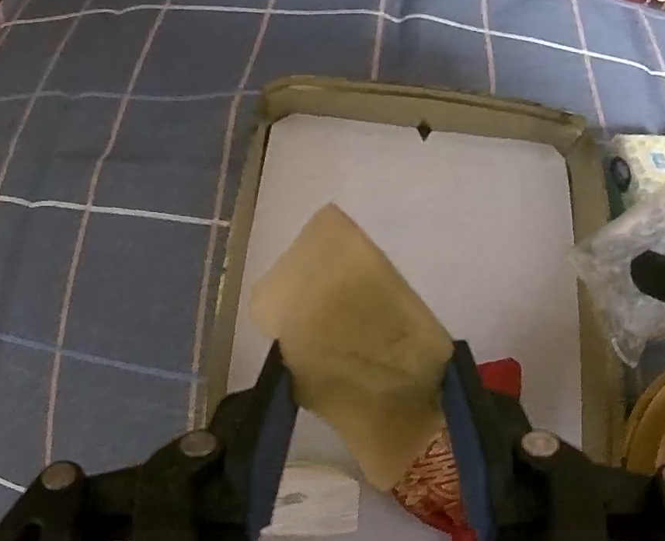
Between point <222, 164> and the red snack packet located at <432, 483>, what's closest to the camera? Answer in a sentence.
The nearer one is the red snack packet located at <432, 483>.

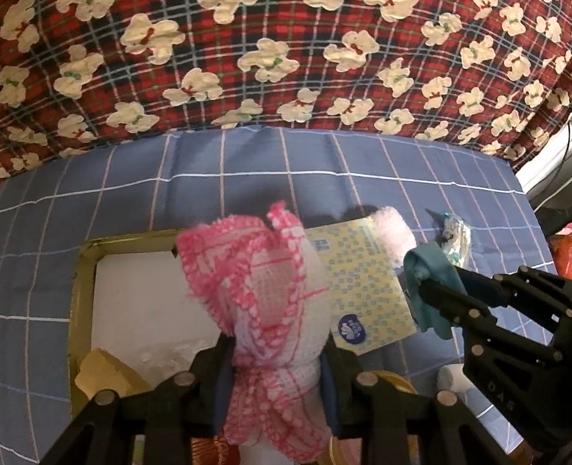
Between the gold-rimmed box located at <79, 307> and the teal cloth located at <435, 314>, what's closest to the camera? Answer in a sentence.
The nearer one is the teal cloth.

